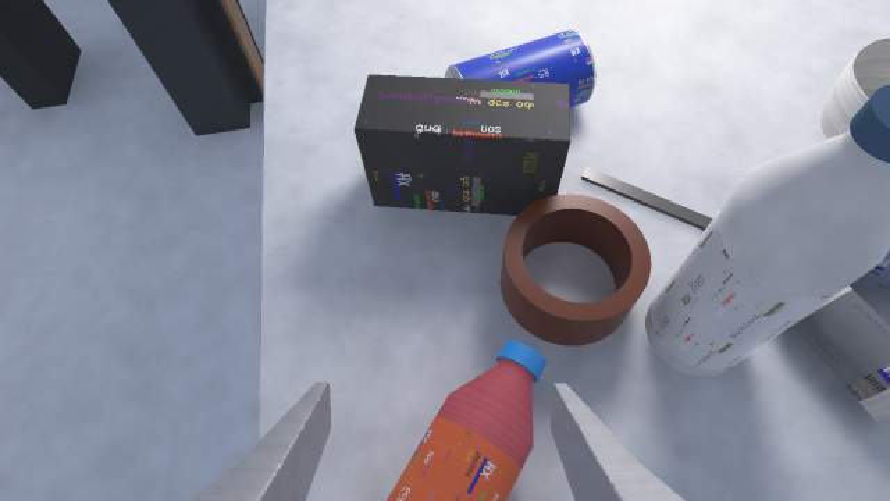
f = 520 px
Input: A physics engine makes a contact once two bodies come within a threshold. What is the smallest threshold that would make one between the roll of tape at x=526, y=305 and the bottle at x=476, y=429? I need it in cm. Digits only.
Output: 2.6
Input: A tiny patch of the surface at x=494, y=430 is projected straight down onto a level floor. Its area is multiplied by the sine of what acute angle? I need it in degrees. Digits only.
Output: 77
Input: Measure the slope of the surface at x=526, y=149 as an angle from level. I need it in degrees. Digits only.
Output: 90
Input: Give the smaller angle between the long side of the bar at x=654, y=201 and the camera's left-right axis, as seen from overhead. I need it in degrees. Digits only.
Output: 31
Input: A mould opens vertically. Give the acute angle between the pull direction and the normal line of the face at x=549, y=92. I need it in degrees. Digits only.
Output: 0
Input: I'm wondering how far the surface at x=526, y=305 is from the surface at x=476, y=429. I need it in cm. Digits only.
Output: 9.6
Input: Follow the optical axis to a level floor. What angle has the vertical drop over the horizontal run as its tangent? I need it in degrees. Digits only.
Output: 60
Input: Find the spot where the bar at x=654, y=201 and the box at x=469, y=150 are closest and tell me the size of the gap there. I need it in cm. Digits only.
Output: 2.5
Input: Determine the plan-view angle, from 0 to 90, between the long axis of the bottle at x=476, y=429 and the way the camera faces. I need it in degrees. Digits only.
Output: 34
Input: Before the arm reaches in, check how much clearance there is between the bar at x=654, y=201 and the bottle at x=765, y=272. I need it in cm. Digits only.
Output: 5.4
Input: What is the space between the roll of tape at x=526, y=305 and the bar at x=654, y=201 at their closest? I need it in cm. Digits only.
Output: 4.9
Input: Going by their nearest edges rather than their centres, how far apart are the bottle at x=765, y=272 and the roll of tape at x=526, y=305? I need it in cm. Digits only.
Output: 1.2
